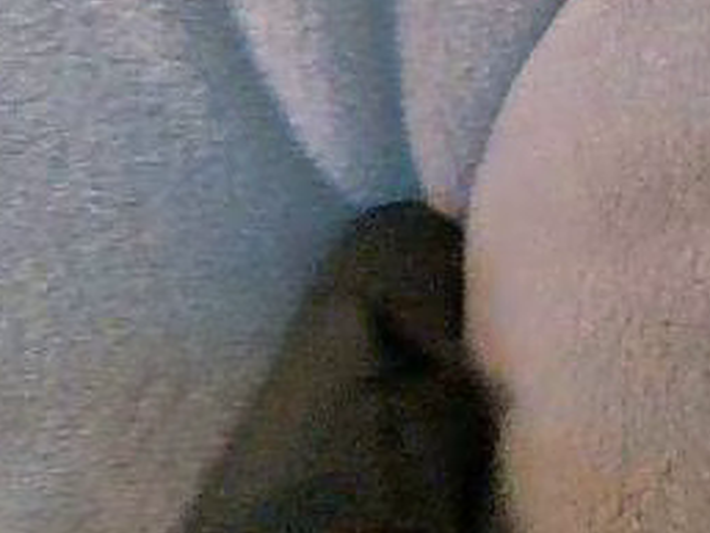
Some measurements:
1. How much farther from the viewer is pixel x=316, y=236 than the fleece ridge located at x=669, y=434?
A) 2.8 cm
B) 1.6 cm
A
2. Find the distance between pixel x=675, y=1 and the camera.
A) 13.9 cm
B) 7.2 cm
B
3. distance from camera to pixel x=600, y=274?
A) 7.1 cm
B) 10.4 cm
A
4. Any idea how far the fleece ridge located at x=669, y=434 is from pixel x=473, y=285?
1.8 cm.
